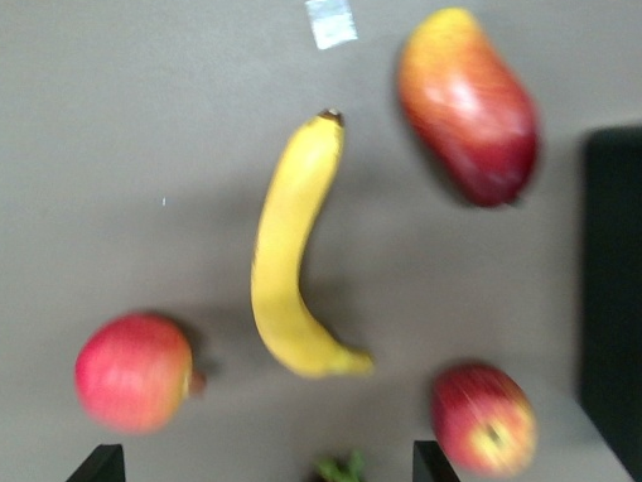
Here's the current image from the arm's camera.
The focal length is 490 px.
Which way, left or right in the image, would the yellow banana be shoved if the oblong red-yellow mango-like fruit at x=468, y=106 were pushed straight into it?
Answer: left
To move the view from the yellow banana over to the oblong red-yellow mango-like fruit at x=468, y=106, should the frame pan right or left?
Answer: right
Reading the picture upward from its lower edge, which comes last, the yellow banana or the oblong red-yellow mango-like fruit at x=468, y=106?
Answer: the oblong red-yellow mango-like fruit
